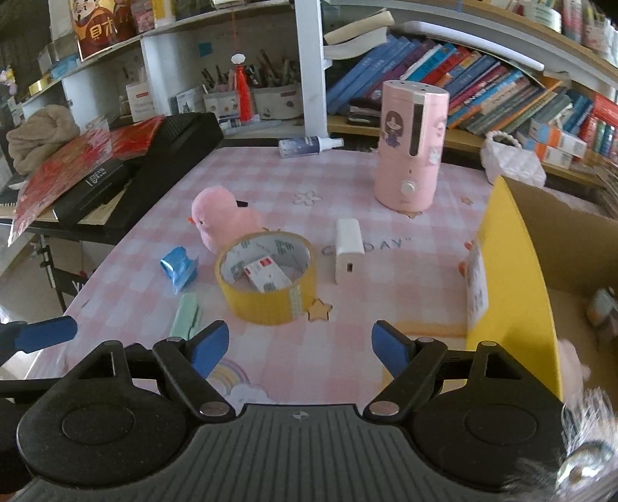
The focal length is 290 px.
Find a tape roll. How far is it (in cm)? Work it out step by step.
Position in the image: (260, 307)
Endpoints: (217, 281), (315, 275)
Size in the image = √((315 - 217)² + (281 - 275)²) = 98 px
True size ≈ 8.4 cm
Depth = focal length · true size / size in the image = 290 · 8.4 / 98 = 24.9 cm
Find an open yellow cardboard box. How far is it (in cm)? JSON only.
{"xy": [514, 270], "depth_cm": 15.3}
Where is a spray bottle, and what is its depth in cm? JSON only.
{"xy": [305, 146], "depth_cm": 48.6}
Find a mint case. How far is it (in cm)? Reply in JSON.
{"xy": [185, 316], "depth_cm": 23.4}
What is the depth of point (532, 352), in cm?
10.6
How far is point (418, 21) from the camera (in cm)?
34.1
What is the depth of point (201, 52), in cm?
67.8
